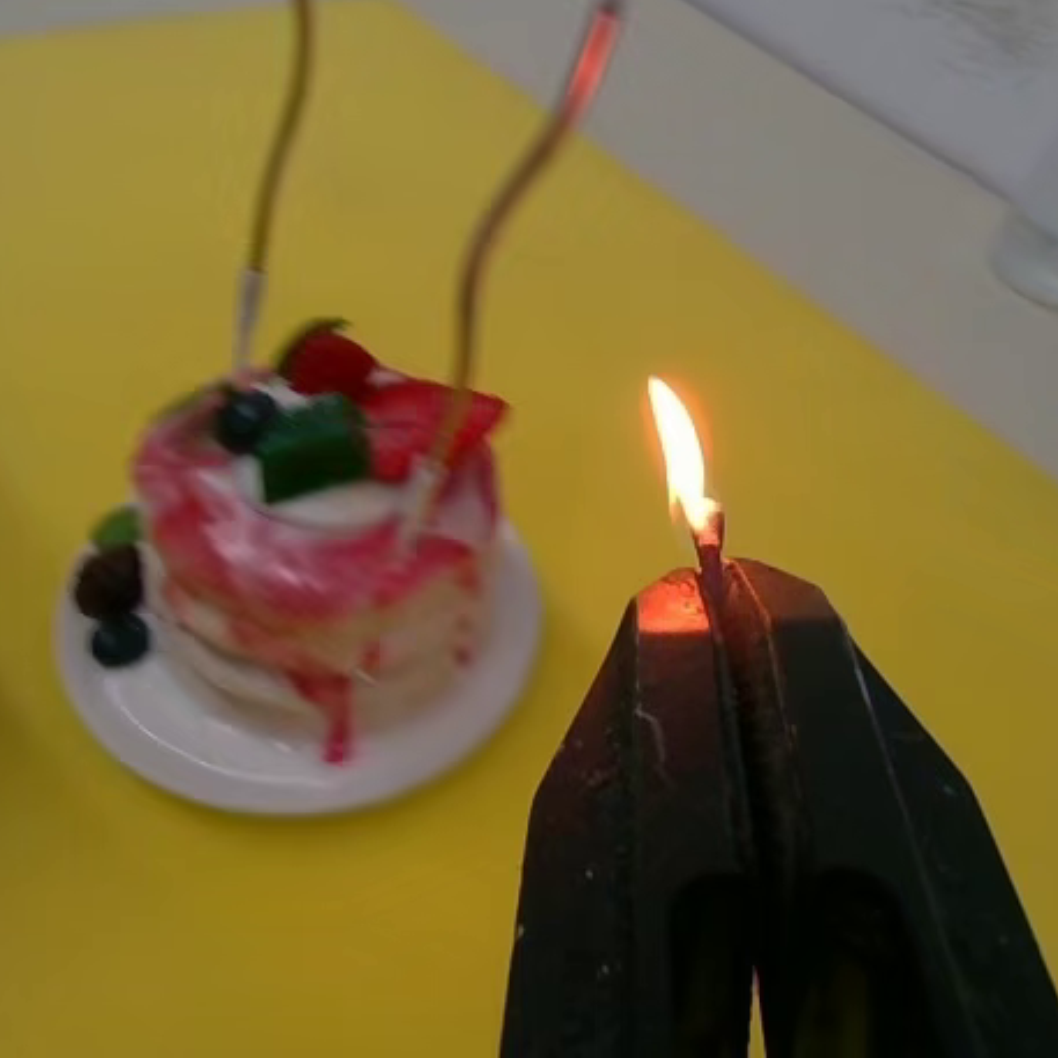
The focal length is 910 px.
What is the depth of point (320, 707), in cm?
21.1
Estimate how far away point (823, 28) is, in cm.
70.5
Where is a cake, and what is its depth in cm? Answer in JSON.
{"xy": [292, 589], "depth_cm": 18.7}
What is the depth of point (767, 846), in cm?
6.5
